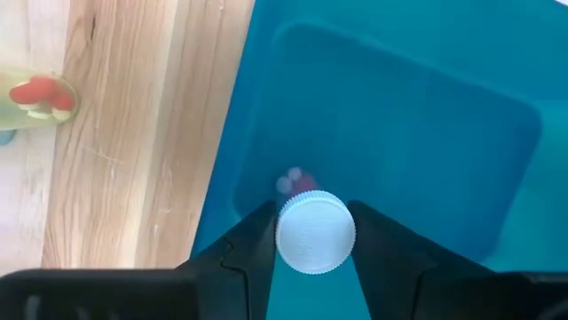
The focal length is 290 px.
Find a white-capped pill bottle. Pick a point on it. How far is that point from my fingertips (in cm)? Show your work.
Where the fingertips would meet: at (314, 211), depth ~ 10.9 cm
White-capped pill bottle: at (315, 232), depth ~ 9.1 cm
Forward = object depth - fingertip depth = 9.1 - 10.9 = -1.8 cm
Right of the fingertips ~ -0.1 cm
Down from the fingertips ~ 0.4 cm
Distance = sqrt(forward**2 + right**2 + down**2) = sqrt((-1.8)**2 + (-0.1)**2 + 0.4**2) = 1.8 cm
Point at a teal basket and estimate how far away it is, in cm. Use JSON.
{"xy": [390, 133], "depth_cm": 15.7}
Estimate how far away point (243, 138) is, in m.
0.146
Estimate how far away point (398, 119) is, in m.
0.156
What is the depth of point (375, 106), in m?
0.153
